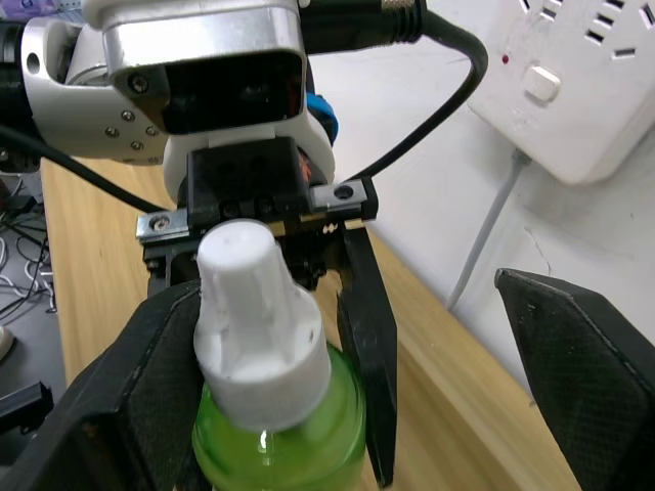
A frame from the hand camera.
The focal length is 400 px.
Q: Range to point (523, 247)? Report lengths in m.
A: 0.279 m
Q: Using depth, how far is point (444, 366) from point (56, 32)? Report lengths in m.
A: 0.302 m
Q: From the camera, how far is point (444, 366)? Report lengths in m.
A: 0.298 m
